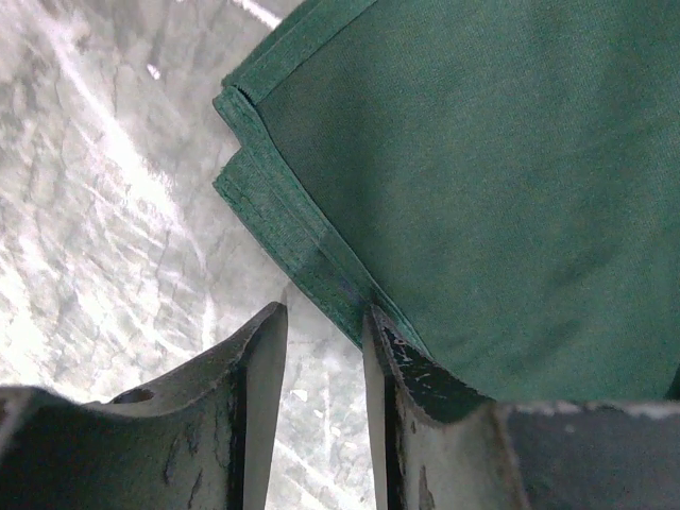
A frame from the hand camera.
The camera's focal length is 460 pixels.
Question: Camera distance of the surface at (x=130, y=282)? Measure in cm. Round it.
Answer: 15 cm

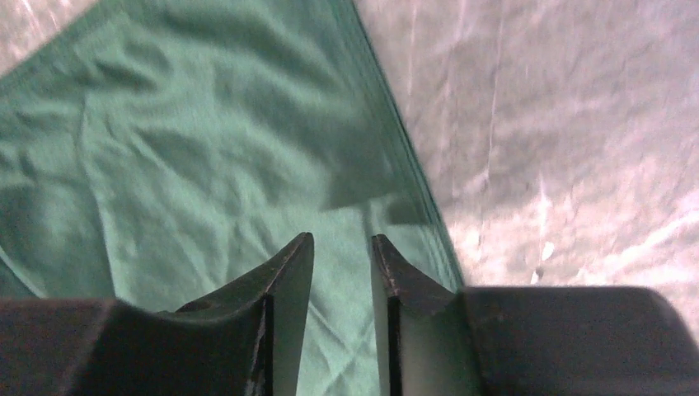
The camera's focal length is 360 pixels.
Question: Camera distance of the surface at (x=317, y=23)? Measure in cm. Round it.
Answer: 14 cm

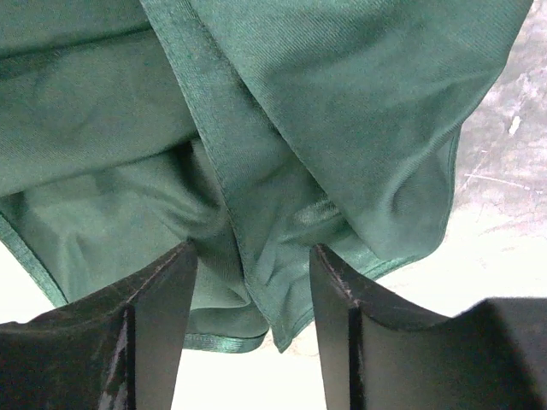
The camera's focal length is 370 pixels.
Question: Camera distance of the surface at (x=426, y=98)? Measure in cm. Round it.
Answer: 14 cm

